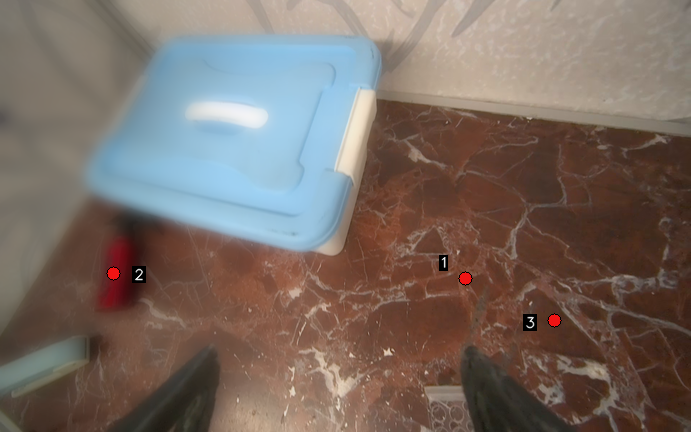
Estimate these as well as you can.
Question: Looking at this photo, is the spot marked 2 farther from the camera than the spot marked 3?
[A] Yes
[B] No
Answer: A

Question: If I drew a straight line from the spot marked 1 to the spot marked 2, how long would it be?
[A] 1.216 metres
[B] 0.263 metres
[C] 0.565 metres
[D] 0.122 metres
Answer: C

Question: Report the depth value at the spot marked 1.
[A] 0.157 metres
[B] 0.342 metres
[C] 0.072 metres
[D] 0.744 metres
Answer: B

